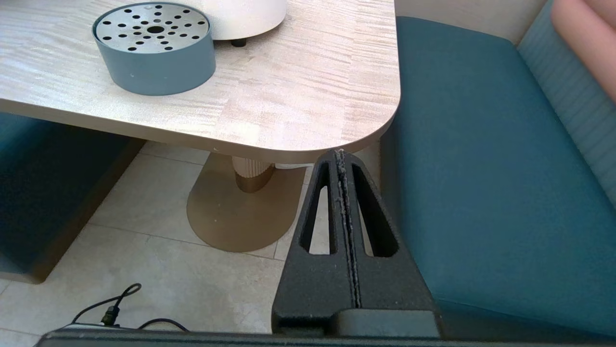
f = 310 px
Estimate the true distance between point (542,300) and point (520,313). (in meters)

0.053

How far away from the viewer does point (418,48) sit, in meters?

1.127

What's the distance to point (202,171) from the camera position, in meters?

1.180

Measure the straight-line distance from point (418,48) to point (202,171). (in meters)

0.934

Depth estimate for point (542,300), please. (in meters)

0.575

